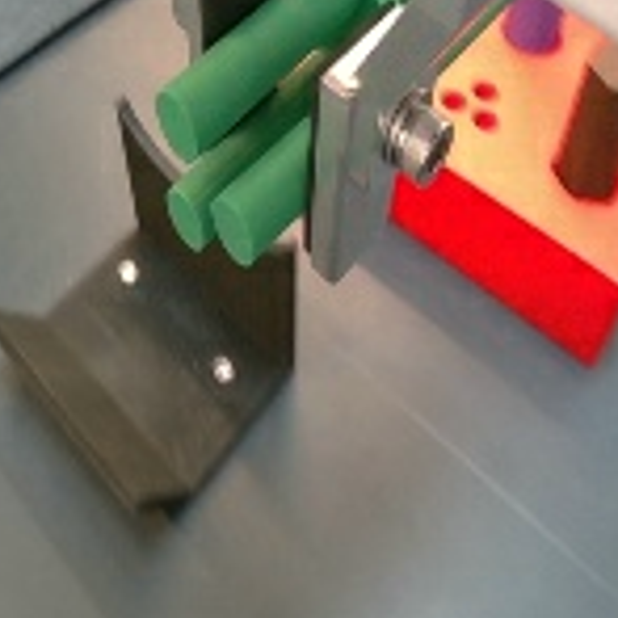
- Depth to the spot at pixel column 321, row 98, please.
- In camera coordinates, the spot at pixel column 321, row 98 has a depth of 11.8 centimetres.
- Could you work out the distance between the spot at pixel column 435, row 456 and the spot at pixel column 321, row 98?
- Going straight from the spot at pixel column 435, row 456 to the spot at pixel column 321, row 98 covers 23.5 centimetres.
- Could you tell me how far apart the spot at pixel column 304, row 10 and the spot at pixel column 237, row 313 really are?
- In the real scene, the spot at pixel column 304, row 10 and the spot at pixel column 237, row 313 are separated by 21.9 centimetres, point to point.
- Next: the spot at pixel column 330, row 145 or the spot at pixel column 107, row 561, which is closer to the camera?
- Of the spot at pixel column 107, row 561 and the spot at pixel column 330, row 145, the one nearer the lens is the spot at pixel column 330, row 145.
